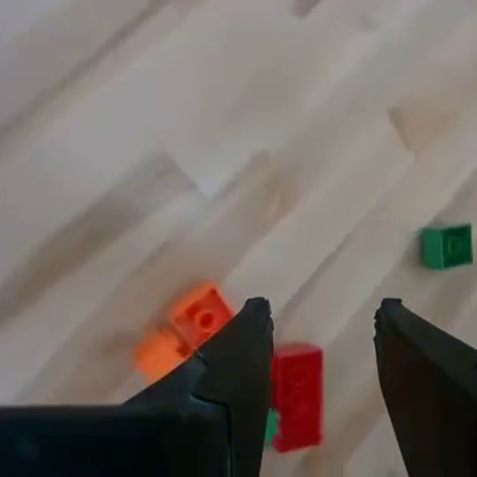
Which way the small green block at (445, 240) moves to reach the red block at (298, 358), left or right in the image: left.
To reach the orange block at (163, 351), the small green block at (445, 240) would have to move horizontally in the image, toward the left.
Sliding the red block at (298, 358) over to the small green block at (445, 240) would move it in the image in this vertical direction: up.
